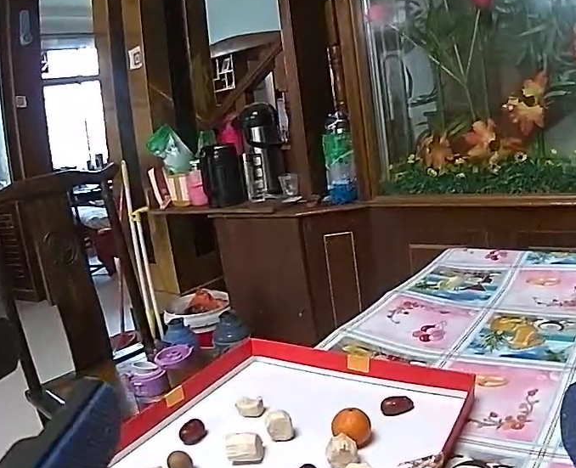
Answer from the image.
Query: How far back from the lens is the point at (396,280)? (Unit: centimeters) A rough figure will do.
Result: Roughly 180 cm from the viewpoint.
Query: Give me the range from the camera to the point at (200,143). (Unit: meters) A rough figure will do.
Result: It's 2.37 m away.
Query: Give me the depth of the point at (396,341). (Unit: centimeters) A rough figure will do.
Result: Estimated at 62 cm.
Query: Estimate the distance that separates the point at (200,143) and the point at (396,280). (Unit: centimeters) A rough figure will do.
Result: approx 113 cm
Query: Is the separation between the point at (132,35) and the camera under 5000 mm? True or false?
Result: True
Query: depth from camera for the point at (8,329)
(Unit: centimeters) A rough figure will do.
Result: Somewhere near 15 cm.
